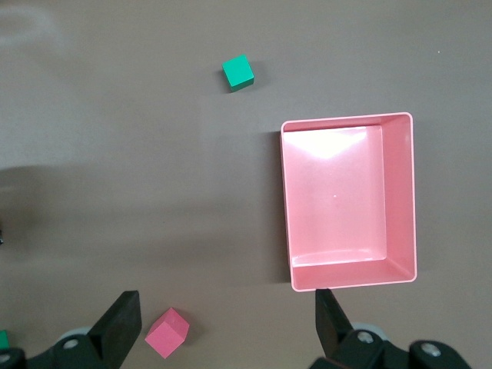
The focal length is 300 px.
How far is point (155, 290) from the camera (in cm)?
66.4
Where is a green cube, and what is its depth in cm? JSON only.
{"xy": [238, 72], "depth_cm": 57.6}
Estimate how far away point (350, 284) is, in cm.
57.0
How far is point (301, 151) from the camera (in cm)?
63.7
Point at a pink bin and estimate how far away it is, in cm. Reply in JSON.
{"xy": [347, 165], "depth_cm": 64.2}
